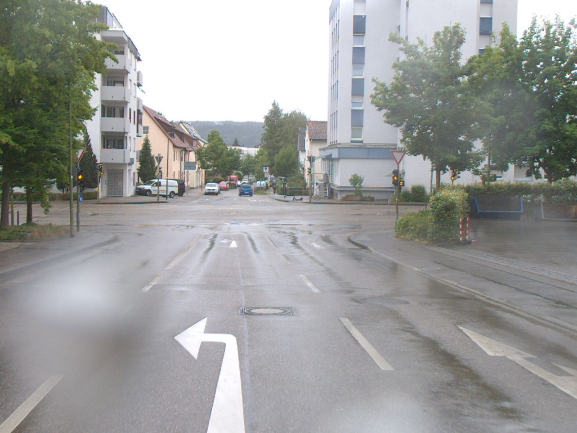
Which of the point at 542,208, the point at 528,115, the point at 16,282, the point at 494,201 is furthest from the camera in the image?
the point at 528,115

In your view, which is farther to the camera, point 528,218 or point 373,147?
point 373,147

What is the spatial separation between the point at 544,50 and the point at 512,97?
2.75 meters

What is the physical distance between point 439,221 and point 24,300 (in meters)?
16.2

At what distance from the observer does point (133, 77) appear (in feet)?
242

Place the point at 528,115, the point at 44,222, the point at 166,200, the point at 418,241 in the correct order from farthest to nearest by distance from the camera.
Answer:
1. the point at 166,200
2. the point at 528,115
3. the point at 44,222
4. the point at 418,241

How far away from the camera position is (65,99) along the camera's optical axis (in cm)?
2677

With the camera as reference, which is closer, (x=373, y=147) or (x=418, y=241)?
(x=418, y=241)

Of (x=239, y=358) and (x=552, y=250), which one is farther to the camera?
(x=552, y=250)

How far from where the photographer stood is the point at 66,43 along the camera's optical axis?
22990 mm

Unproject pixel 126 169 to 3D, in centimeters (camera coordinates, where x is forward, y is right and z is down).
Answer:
(7002, -1577, -440)

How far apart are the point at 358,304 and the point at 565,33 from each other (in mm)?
30628

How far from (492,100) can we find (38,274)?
29444mm

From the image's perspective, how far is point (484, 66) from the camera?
3183cm

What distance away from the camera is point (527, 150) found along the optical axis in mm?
37799

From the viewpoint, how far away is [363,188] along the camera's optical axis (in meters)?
69.0

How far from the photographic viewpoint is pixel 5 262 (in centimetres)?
1606

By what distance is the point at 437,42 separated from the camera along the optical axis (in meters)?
31.1

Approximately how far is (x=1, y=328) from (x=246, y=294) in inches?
166

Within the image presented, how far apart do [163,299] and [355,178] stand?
54.3 m

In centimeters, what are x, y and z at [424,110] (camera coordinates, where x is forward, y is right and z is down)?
(3222, 600, -443)

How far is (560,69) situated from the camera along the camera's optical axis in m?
37.4

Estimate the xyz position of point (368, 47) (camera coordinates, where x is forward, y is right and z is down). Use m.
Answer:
(67.96, 7.47, -15.08)
